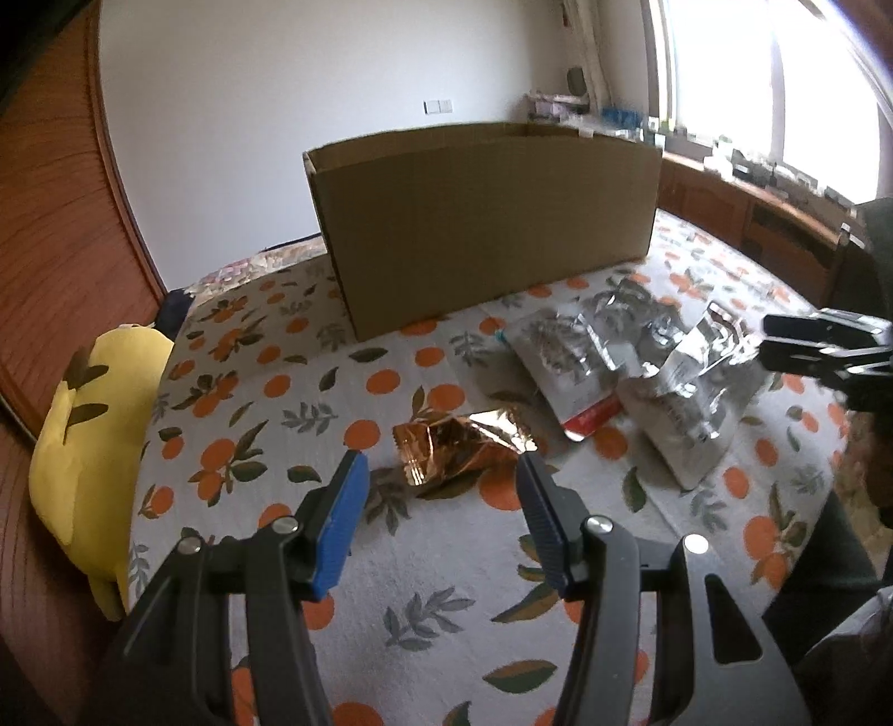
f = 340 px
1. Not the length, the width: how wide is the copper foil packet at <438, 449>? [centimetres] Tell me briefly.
Roughly 2.7 cm.
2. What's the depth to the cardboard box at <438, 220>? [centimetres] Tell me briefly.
About 19.9 cm from the camera.
